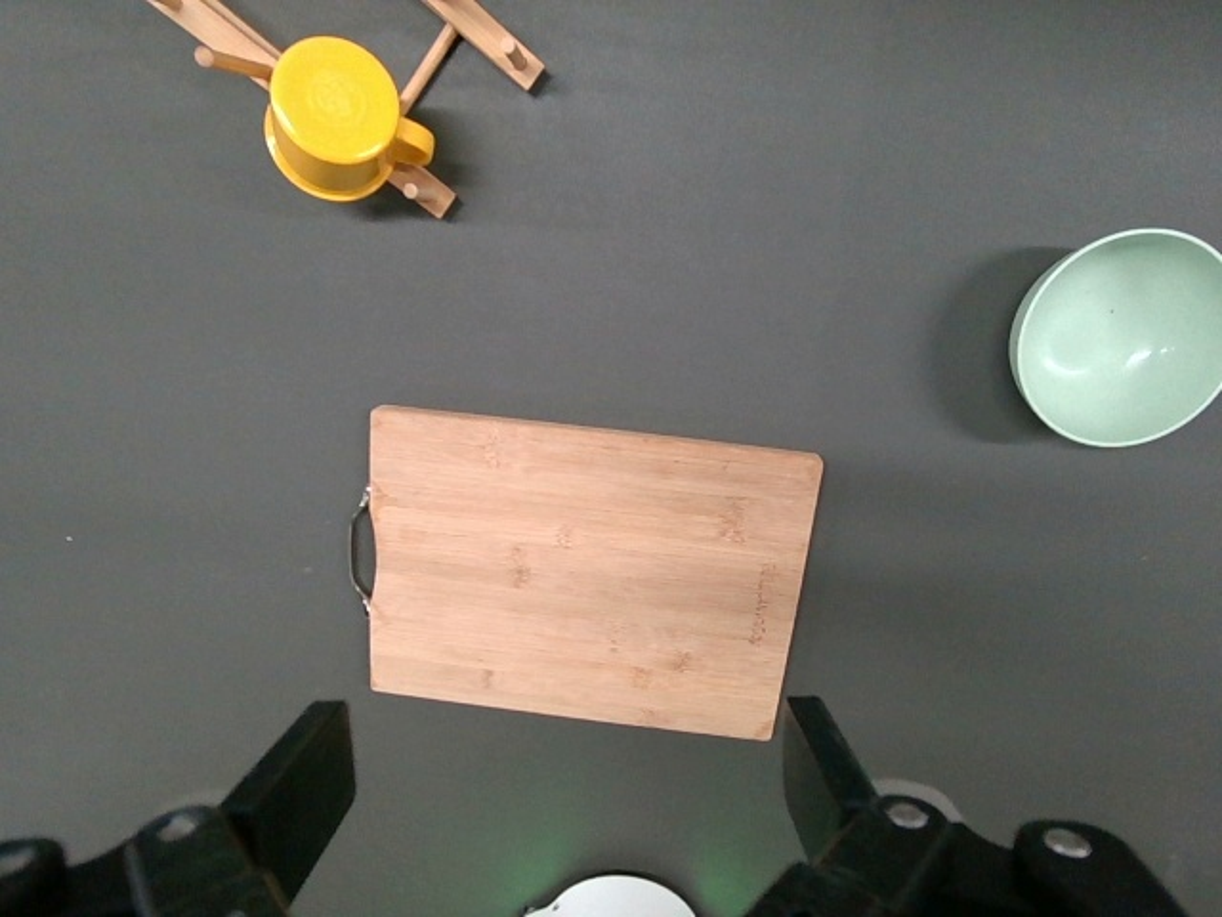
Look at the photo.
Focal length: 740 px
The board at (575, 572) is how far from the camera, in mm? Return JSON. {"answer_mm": 564}
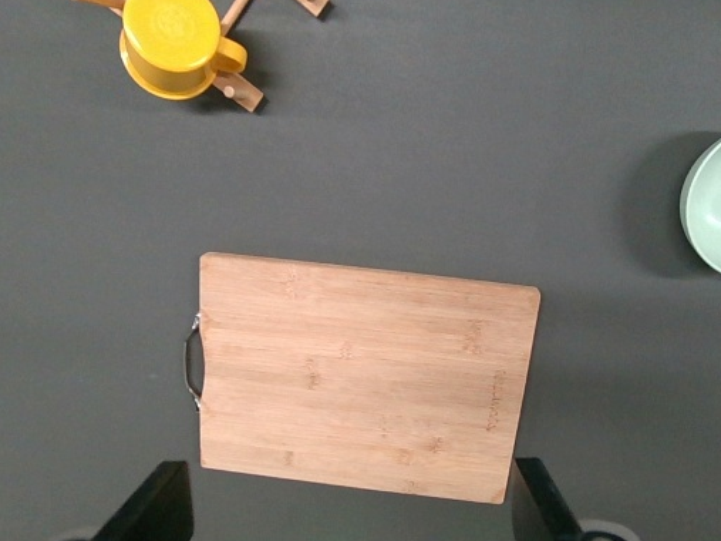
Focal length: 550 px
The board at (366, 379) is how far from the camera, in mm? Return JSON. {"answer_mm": 557}
